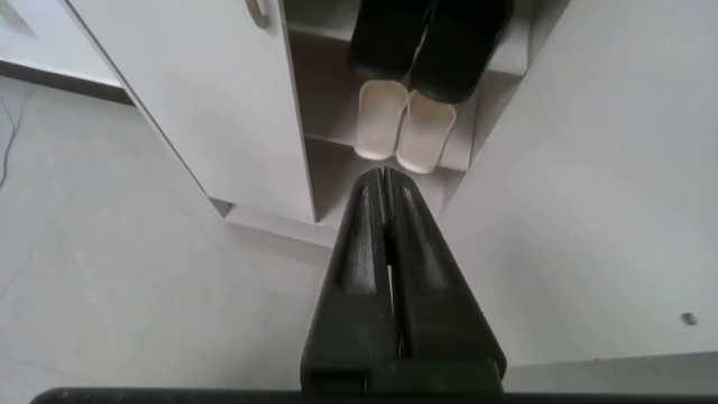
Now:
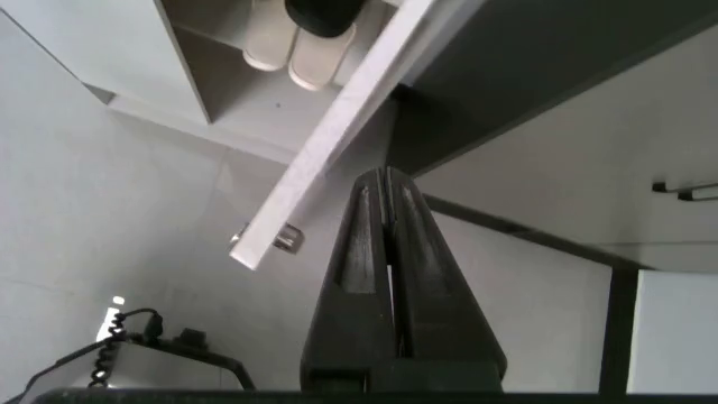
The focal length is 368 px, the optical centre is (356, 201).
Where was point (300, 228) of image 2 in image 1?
hidden
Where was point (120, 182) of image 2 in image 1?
[238, 286]
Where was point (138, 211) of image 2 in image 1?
[253, 314]
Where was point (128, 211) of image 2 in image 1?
[244, 314]
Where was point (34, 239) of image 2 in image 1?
[162, 346]
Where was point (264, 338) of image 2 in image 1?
out of view
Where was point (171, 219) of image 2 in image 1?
[282, 320]
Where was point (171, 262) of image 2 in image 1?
[282, 366]
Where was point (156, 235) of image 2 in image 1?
[268, 337]
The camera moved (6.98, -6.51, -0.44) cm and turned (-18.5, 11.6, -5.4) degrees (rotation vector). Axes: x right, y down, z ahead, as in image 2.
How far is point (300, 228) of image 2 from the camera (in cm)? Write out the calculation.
Same point in image 1: hidden, so can't triangulate
Depth: about 91.2 cm
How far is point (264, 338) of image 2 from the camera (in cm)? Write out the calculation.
Same point in image 1: out of view, so can't triangulate
Depth: about 85.8 cm
